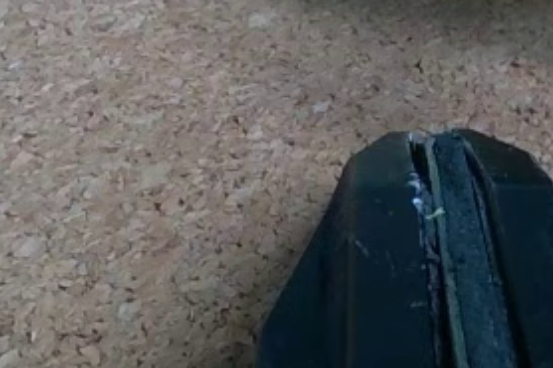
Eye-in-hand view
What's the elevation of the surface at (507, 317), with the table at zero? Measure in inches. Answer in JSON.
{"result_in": 1.3}
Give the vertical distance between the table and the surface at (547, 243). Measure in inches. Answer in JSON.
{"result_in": 1.3}
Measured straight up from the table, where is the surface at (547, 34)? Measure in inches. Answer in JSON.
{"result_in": 0.0}
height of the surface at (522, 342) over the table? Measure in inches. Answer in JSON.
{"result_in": 1.3}
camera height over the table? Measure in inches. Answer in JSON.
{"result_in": 3.5}
